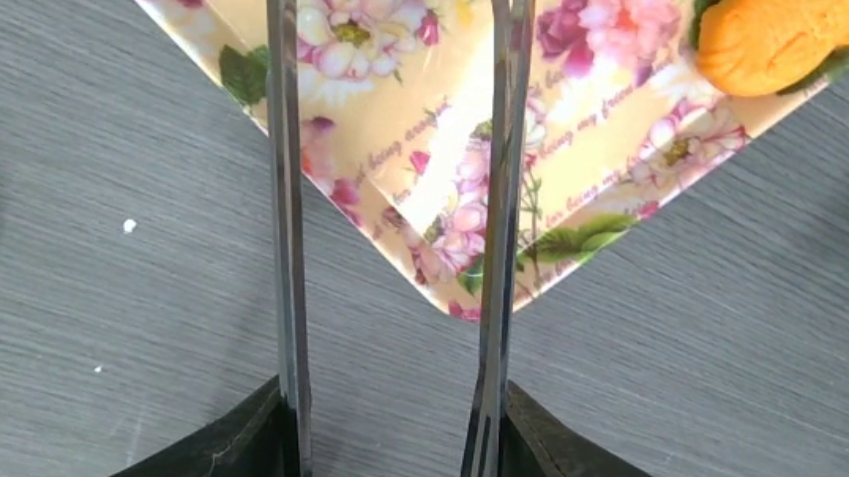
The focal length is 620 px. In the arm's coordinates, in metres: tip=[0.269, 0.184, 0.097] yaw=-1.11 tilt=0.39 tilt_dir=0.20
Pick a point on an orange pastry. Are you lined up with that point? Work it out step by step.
Orange pastry: pixel (799, 7)
Where the gripper would land: (374, 254)
Offset right in the image ≈ 0.122 m
Offset up in the image ≈ 0.082 m
Image right, in the arm's axes = (cos(yaw), sin(yaw)) = (cos(-1.11), sin(-1.11)) = (0.445, -0.896)
Image up, in the arm's axes = (-sin(yaw), cos(yaw)) = (0.896, 0.445)
Move = offset right × image right + offset up × image up = 0.122 × (0.445, -0.896) + 0.082 × (0.896, 0.445) = (0.128, -0.073) m
Target = tip + move = (0.269, 0.184) + (0.128, -0.073) = (0.397, 0.111) m
Distance to move = √(0.128² + (-0.073)²) = 0.147 m
Lined up (within 0.02 m)? 0.147 ≥ 0.02, so no
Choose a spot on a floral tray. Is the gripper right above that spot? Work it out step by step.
Floral tray: pixel (627, 125)
Where the gripper would land: (374, 254)
Offset right in the image ≈ 0.084 m
Offset up in the image ≈ 0.045 m
Image right, in the arm's axes = (cos(yaw), sin(yaw)) = (cos(-1.11), sin(-1.11)) = (0.445, -0.896)
Image up, in the arm's axes = (-sin(yaw), cos(yaw)) = (0.896, 0.445)
Move = offset right × image right + offset up × image up = 0.084 × (0.445, -0.896) + 0.045 × (0.896, 0.445) = (0.078, -0.055) m
Target = tip + move = (0.269, 0.184) + (0.078, -0.055) = (0.347, 0.129) m
Distance to move = √(0.078² + (-0.055)²) = 0.095 m
Lined up (within 0.02 m)? 0.095 ≥ 0.02, so no
